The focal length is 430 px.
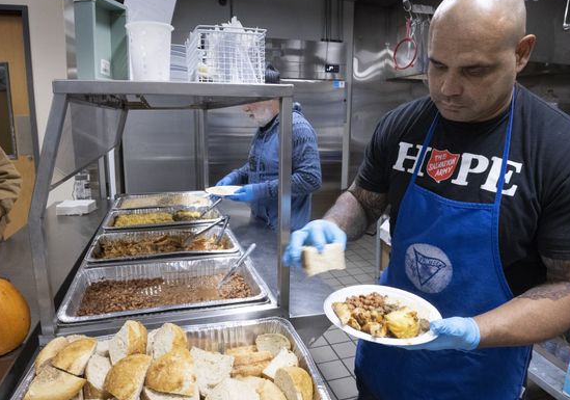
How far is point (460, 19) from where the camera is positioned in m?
1.21

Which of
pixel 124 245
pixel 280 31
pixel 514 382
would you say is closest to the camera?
pixel 514 382

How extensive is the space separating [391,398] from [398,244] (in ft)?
1.94

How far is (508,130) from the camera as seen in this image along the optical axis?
4.35ft

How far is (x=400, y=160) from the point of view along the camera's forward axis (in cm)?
159

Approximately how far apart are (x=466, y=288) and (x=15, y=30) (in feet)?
15.9

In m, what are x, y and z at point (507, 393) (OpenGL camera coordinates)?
(0.71, -0.62, -1.37)

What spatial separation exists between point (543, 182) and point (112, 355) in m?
1.29

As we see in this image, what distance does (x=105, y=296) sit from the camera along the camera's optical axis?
1632mm

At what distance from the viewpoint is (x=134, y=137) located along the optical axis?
17.4ft

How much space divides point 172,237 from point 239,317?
971mm

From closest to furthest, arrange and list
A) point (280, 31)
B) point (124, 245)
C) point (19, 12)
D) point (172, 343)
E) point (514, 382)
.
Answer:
point (172, 343) < point (514, 382) < point (124, 245) < point (19, 12) < point (280, 31)

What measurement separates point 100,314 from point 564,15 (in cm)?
455

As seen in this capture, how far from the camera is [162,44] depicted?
137cm

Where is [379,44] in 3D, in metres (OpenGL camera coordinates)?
(1.35, 2.22, -6.27)

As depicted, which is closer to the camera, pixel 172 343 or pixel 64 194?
pixel 172 343

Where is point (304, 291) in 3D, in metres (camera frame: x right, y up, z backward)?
(0.08, -0.39, -1.79)

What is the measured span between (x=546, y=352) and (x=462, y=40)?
242 centimetres

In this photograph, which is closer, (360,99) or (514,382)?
(514,382)

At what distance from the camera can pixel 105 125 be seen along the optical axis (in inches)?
105

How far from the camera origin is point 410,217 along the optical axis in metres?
1.50

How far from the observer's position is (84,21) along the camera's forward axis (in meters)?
1.33

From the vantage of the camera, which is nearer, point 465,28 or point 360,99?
point 465,28
